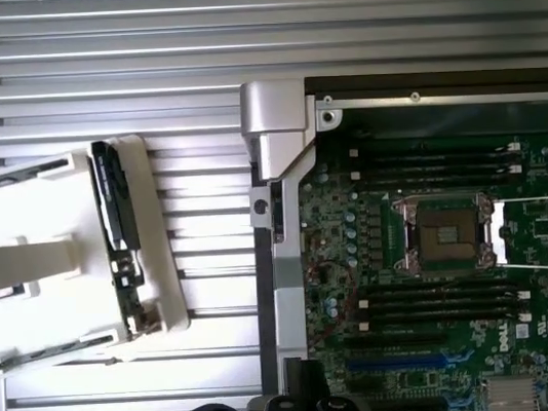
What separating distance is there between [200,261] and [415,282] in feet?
0.680

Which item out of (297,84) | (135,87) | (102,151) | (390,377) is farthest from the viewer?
(135,87)

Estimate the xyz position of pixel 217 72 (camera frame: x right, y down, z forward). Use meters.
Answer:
(-0.057, -0.132, 0.406)

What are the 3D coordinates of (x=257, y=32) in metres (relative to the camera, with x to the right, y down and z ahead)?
(-0.017, -0.173, 0.408)

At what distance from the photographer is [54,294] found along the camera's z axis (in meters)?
0.385

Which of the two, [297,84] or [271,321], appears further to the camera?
[271,321]

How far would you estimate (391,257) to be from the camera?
0.380 m

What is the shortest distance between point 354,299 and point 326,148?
0.144m

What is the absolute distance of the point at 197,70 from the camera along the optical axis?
0.407 meters

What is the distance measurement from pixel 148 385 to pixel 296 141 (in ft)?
0.980

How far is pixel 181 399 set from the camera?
389mm

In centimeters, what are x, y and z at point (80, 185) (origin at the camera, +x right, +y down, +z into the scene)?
(-18.7, -1.9, 38.9)

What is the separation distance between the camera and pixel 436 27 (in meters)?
0.409

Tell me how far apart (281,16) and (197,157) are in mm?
164

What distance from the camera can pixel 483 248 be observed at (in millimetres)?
378

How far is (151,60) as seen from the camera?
408 millimetres

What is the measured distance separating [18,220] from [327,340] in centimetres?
32.0

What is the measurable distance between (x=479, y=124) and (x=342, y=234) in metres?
0.151

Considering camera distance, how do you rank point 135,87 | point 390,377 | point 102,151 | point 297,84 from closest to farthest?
point 297,84, point 102,151, point 390,377, point 135,87

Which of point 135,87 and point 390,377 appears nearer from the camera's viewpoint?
point 390,377

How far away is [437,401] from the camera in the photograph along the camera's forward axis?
1.224 ft

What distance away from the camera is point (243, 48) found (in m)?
0.407

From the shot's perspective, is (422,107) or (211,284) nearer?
(422,107)
